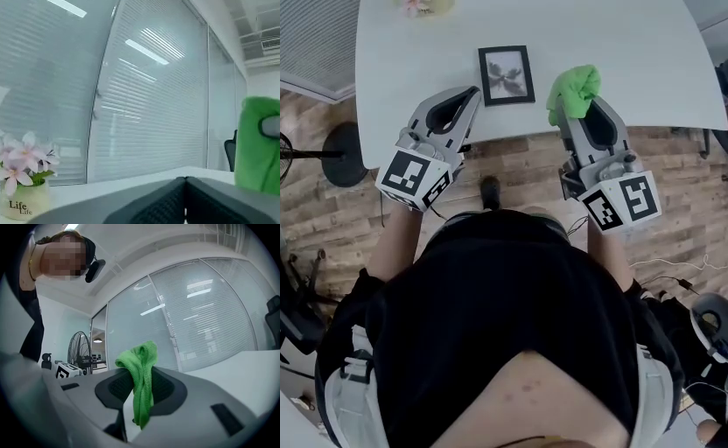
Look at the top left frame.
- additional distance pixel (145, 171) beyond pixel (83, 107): 16.9 cm.
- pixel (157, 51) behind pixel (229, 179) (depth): 27.4 cm.
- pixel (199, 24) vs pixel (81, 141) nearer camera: Pixel (81, 141).
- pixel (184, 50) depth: 108.6 cm.
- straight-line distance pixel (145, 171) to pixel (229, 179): 42.9 cm.
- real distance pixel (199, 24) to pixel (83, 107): 135.7 cm.
